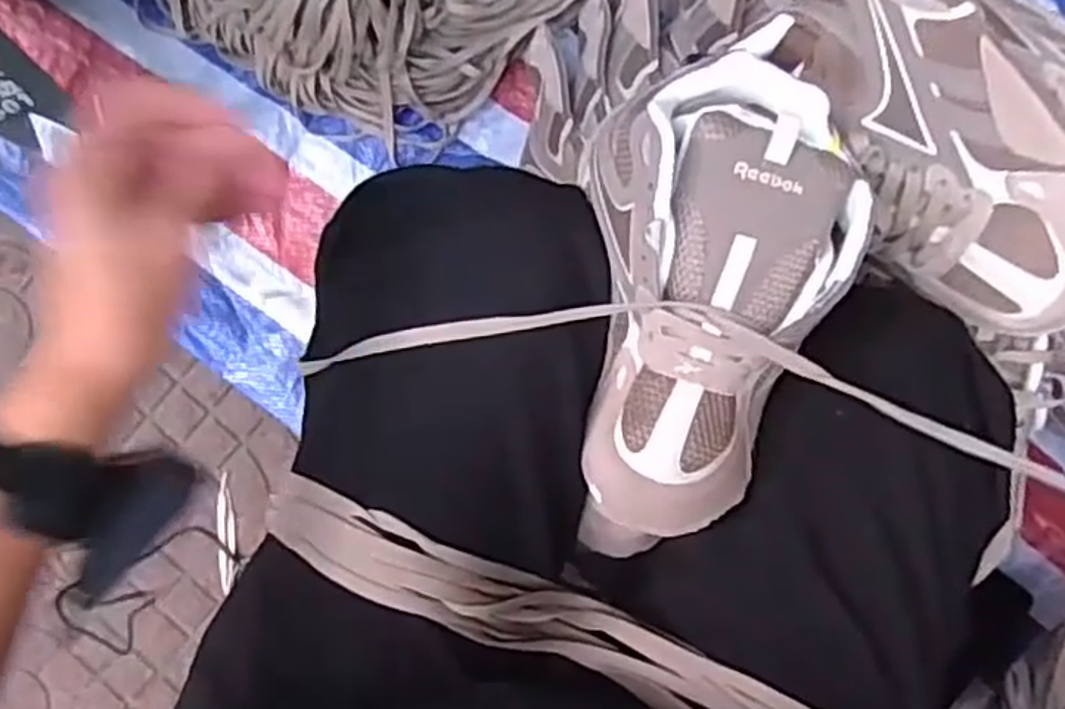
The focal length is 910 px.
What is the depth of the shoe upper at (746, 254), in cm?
47.0
